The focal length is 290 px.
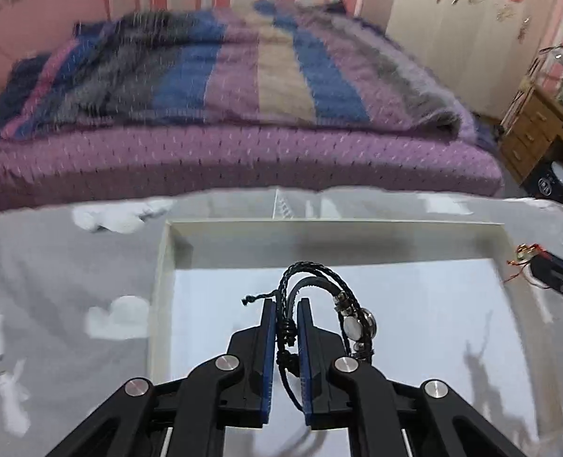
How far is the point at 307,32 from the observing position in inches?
51.91

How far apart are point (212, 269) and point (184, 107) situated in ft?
2.310

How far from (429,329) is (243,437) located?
168mm

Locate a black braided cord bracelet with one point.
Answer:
[314, 290]

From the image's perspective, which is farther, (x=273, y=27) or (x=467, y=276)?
(x=273, y=27)

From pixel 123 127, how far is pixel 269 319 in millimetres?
865

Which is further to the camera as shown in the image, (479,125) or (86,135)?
(479,125)

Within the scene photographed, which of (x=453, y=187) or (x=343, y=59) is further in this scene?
(x=343, y=59)

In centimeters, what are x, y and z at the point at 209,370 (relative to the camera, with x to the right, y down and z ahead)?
(-2.0, 3.8, 7.1)

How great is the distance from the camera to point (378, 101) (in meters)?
0.856

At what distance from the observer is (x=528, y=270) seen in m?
0.160

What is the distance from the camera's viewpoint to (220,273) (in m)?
0.222

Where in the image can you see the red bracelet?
(524, 257)

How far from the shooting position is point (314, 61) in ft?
3.410

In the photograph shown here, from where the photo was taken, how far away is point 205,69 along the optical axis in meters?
0.912

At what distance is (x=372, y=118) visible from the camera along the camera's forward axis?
0.816 meters

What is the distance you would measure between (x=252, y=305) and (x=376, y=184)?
2.430 ft

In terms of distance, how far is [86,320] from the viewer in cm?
18.0

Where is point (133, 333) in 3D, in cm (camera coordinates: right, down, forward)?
(-10.8, 7.6, 18.3)

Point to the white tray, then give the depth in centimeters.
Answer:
(333,229), 22.9 centimeters
